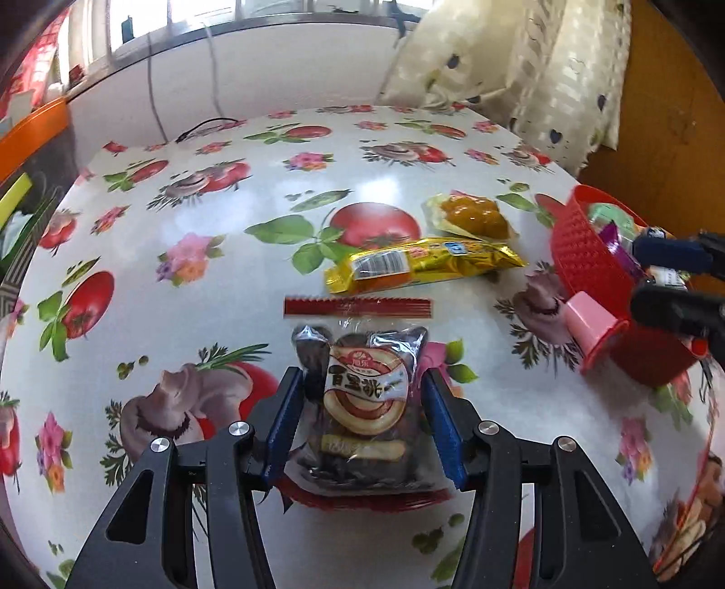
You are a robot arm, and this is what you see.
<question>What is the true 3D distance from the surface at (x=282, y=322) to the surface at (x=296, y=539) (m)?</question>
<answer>0.110 meters</answer>
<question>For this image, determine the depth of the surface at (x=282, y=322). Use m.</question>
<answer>0.147 meters</answer>
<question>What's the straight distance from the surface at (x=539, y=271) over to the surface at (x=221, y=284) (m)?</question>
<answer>0.234 meters</answer>
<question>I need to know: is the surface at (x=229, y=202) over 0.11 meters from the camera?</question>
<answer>yes</answer>
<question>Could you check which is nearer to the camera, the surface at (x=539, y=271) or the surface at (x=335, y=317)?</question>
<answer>the surface at (x=335, y=317)</answer>
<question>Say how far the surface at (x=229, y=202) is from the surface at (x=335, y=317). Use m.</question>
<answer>0.156 meters</answer>
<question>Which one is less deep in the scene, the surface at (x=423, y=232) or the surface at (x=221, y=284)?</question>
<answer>the surface at (x=221, y=284)</answer>
